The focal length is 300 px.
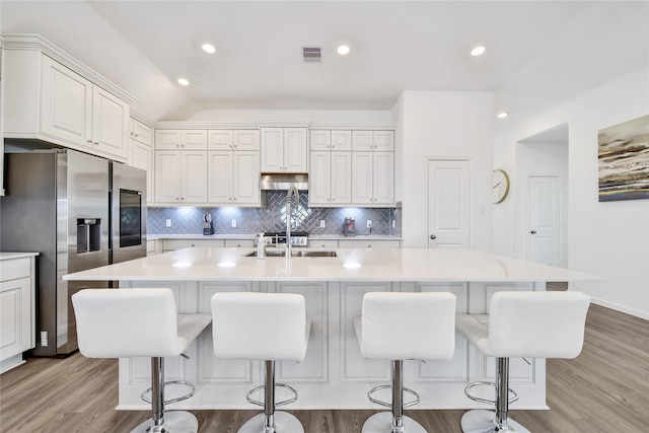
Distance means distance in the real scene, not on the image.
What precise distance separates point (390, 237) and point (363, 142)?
1.45 meters

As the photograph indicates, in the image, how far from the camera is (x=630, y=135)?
351 cm

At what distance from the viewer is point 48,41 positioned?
250 centimetres

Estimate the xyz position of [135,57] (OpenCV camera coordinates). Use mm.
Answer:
(-2044, -1721, 3242)

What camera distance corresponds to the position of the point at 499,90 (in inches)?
158

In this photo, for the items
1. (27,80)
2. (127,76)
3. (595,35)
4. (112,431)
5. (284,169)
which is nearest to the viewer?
(112,431)

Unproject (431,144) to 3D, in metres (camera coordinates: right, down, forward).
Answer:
(1.42, -0.95, 3.98)

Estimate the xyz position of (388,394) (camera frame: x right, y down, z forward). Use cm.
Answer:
(40, 112, 188)

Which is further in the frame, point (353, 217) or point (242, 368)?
point (353, 217)

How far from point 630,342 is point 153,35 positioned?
17.7 feet

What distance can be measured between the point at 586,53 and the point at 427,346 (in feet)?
12.2

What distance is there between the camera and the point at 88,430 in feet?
5.51

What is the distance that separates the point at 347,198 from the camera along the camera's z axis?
14.5 ft

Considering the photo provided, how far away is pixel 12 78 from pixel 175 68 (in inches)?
57.6

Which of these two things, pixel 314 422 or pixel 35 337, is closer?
pixel 314 422

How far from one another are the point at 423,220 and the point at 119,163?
3.66 meters

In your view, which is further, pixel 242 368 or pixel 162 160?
pixel 162 160

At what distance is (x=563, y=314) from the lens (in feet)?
4.38

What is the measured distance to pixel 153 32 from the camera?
2.85 m

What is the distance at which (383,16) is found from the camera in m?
2.62

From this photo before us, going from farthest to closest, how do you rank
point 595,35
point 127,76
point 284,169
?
point 284,169
point 127,76
point 595,35

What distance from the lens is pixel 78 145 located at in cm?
278

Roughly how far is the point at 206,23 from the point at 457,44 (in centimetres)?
243
